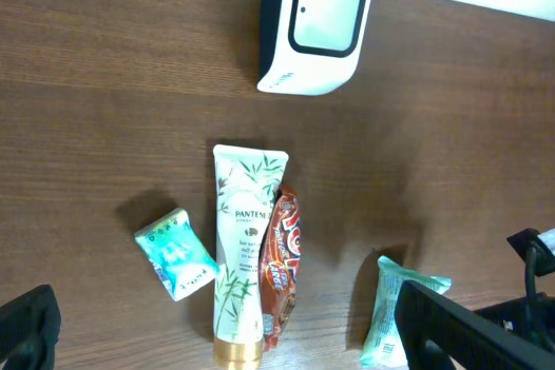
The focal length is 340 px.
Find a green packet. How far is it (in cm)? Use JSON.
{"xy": [185, 266], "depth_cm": 31.1}
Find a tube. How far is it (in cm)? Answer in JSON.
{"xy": [248, 168], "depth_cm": 34.0}
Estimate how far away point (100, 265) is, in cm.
32.3
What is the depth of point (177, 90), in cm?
34.3
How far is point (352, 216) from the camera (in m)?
0.410
